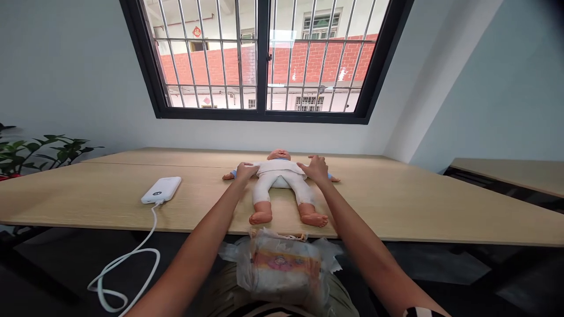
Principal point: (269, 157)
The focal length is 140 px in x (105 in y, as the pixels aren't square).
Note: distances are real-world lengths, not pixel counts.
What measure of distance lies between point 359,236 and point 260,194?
0.241m

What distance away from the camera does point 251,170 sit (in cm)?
43.7

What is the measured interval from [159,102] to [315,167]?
1100mm

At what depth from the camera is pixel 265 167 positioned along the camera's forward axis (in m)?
0.557

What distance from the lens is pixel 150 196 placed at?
401mm

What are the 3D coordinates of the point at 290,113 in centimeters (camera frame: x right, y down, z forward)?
(14.7, -40.8, 97.3)

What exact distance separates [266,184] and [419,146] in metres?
0.997

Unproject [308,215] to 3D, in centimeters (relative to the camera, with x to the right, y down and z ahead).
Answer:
(9.3, 18.1, 33.1)

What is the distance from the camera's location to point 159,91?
873 millimetres

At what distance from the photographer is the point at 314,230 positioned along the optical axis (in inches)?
12.44

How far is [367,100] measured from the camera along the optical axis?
35.02 inches

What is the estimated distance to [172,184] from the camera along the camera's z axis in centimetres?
46.9

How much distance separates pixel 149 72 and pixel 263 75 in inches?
26.14

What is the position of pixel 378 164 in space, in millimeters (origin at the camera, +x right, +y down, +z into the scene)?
(680, 55, 872)

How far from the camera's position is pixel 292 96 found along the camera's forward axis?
4.334 meters

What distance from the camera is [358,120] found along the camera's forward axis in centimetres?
95.1

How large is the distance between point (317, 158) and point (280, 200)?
210 mm
